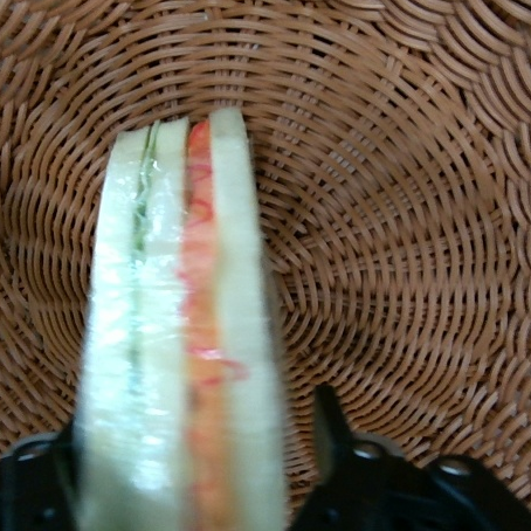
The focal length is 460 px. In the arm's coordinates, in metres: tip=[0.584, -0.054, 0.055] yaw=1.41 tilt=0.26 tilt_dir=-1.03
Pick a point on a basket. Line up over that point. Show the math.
Basket: at (432, 110)
Spot straight below the gripper: (243, 342)
Gap right in the image ≈ 0.068 m
Gap up in the image ≈ 0.099 m
Image right, in the arm's axes = (cos(yaw), sin(yaw)) = (cos(1.41), sin(1.41)) = (0.160, 0.987)
Image up, in the arm's axes = (-sin(yaw), cos(yaw)) = (-0.987, 0.160)
Move = gap right × image right + gap up × image up = 0.068 × (0.160, 0.987) + 0.099 × (-0.987, 0.160) = (-0.087, 0.083) m
Target = tip + move = (0.584, -0.054) + (-0.087, 0.083) = (0.497, 0.029) m
Distance to move = √((-0.087)² + 0.083²) = 0.120 m
Lined up already (within 0.02 m)? 0.120 ≥ 0.02, so no
